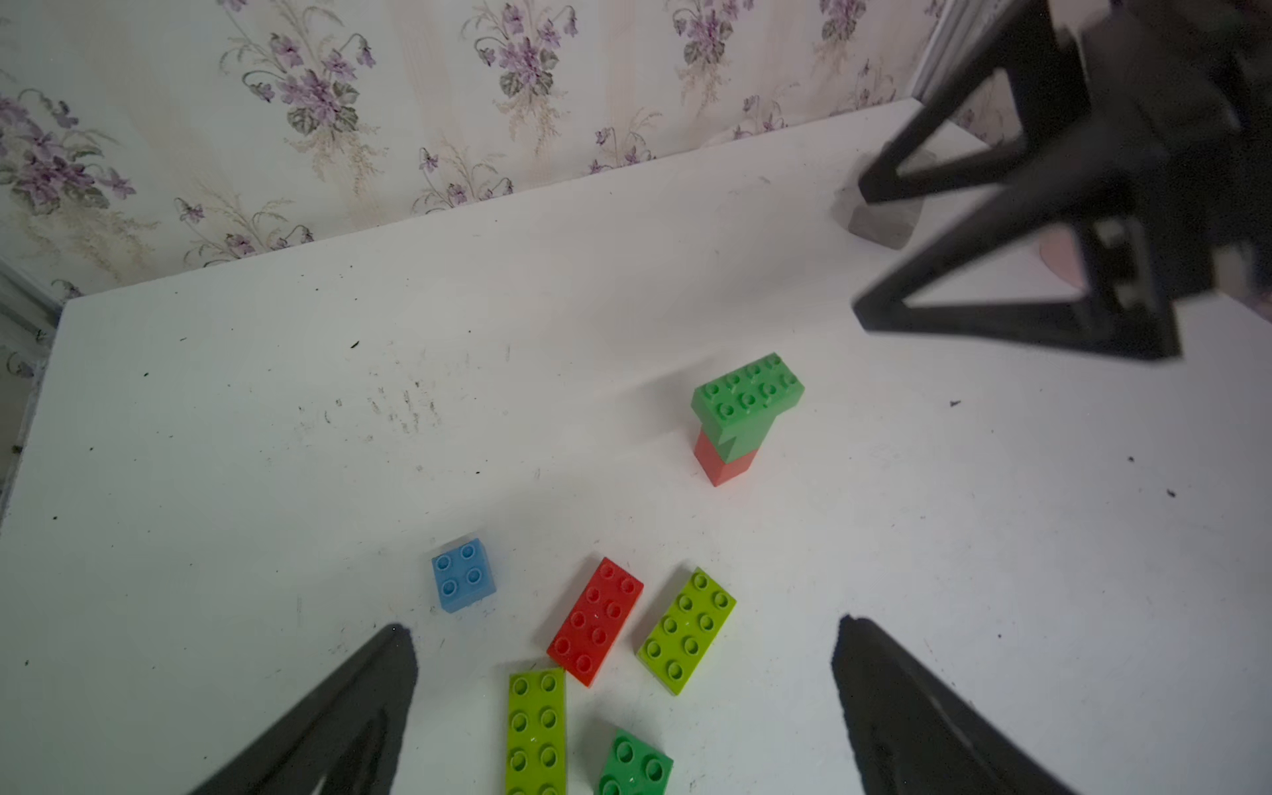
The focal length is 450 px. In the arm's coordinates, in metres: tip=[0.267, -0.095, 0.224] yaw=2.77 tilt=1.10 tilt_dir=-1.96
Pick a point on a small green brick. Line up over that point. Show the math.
Small green brick: pixel (691, 622)
Where the gripper would land: (624, 707)
Gap right in the picture ≈ 0.041 m
Gap up in the picture ≈ 0.040 m
Picture right, in the arm's axes = (cos(yaw), sin(yaw)) = (cos(2.77), sin(2.77)) = (-0.932, 0.363)
Picture up, in the arm's axes = (-sin(yaw), cos(yaw)) = (-0.363, -0.932)
Move = gap right * picture right + gap up * picture up = 0.041 * (-0.932, 0.363) + 0.040 * (-0.363, -0.932) = (-0.053, -0.022) m
Target = tip + move = (0.267, -0.095) + (-0.053, -0.022) = (0.214, -0.117) m
Length of the move = sqrt((-0.053)^2 + (-0.022)^2) = 0.057 m
Lined up before the move (within 0.02 m)? 0.057 >= 0.02, so no
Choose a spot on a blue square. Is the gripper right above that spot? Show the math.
Blue square: pixel (461, 570)
Where the gripper would land: (624, 707)
Gap right in the picture ≈ -0.106 m
Gap up in the picture ≈ 0.069 m
Picture right, in the arm's axes = (cos(yaw), sin(yaw)) = (cos(2.77), sin(2.77)) = (-0.932, 0.363)
Picture up, in the arm's axes = (-sin(yaw), cos(yaw)) = (-0.363, -0.932)
Move = gap right * picture right + gap up * picture up = -0.106 * (-0.932, 0.363) + 0.069 * (-0.363, -0.932) = (0.074, -0.103) m
Target = tip + move = (0.267, -0.095) + (0.074, -0.103) = (0.341, -0.198) m
Length of the move = sqrt(0.074^2 + (-0.103)^2) = 0.127 m
Lined up (within 0.02 m)? 0.127 >= 0.02, so no
